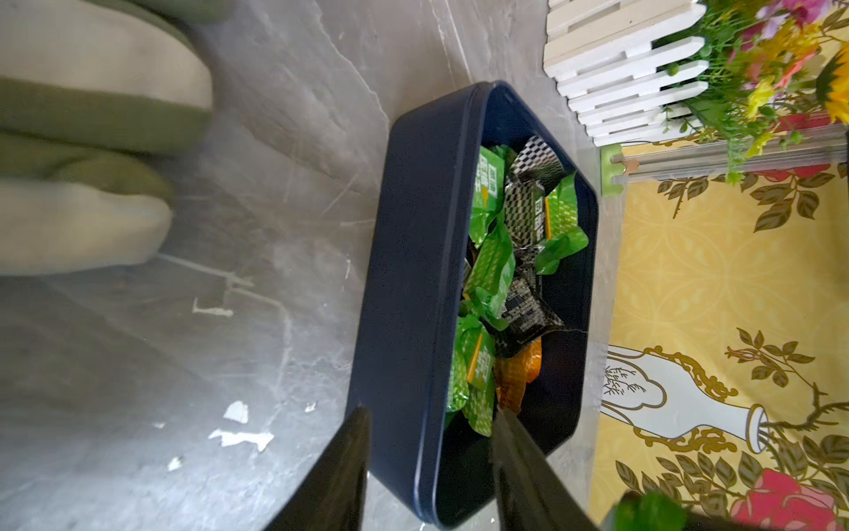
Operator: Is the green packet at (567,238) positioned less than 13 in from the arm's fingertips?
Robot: Yep.
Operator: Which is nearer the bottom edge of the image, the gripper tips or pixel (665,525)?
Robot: Pixel (665,525).
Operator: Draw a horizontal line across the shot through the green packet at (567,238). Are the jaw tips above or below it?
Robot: Below.
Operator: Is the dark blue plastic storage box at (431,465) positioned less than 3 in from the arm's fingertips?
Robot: Yep.
